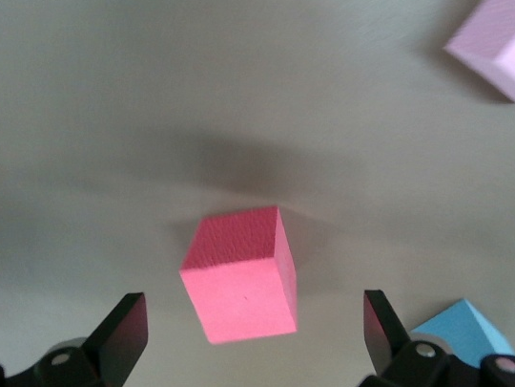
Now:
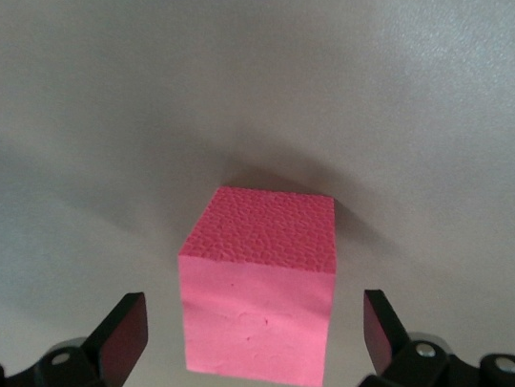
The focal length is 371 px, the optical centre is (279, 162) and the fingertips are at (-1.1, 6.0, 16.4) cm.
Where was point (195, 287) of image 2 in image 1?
[195, 288]
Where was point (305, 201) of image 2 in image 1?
[258, 214]
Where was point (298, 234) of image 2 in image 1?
[252, 238]
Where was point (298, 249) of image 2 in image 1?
[252, 248]
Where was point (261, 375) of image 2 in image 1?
[256, 333]
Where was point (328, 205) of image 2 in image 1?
[274, 213]
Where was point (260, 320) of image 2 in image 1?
[242, 298]
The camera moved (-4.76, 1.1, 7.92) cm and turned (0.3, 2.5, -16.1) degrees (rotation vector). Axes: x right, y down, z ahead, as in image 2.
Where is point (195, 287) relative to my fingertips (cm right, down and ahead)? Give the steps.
Same point in image 1: (195, 288)
Lens distortion: small
With the camera's turn undone = (195, 288) rotated by (-0.3, -2.5, 16.1) degrees = (145, 261)
Disparity in x = 145 - 195 = -50 px
Pixels from centre = 145 - 279 = -134 px
Depth = (focal length * move right - pixels from centre * move ahead) / disparity = (371 * (-4.76) - (-134) * 7.92) / (-50) = (-1765.96 - (-1061.28)) / (-50) = -704.68 / (-50) = 14.1 cm
Right of the camera = (x - centre x) * depth / focal length = (195 - 279) * 14.1 / 371 = -3.2 cm
Down from the camera = (y - centre y) * depth / focal length = (287 - 162) * 14.1 / 371 = 4.8 cm
Offset = (right, down, depth) - fingertips = (-3.2, 4.8, 14.1) - (-1.1, 6.0, 16.4) = (-2.1, -1.2, -2.3) cm
Between the fingers? maybe
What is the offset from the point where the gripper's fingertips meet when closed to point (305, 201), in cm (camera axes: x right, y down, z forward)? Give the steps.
Same point in image 1: (258, 214)
Lens distortion: small
With the camera's turn undone = (258, 214) rotated by (-0.3, -2.5, 16.1) degrees = (228, 206)
Disparity in x = 228 - 305 = -77 px
Pixels from centre = 228 - 279 = -51 px
Depth = (focal length * move right - pixels from centre * move ahead) / disparity = (371 * (-4.76) - (-51) * 7.92) / (-77) = (-1765.96 - (-403.92)) / (-77) = -1362.04 / (-77) = 17.7 cm
Right of the camera = (x - centre x) * depth / focal length = (305 - 279) * 17.7 / 371 = 1.2 cm
Down from the camera = (y - centre y) * depth / focal length = (201 - 162) * 17.7 / 371 = 1.9 cm
Offset = (right, down, depth) - fingertips = (1.2, 1.9, 17.7) - (-1.1, 6.0, 16.4) = (2.3, -4.1, 1.3) cm
Between the fingers? no
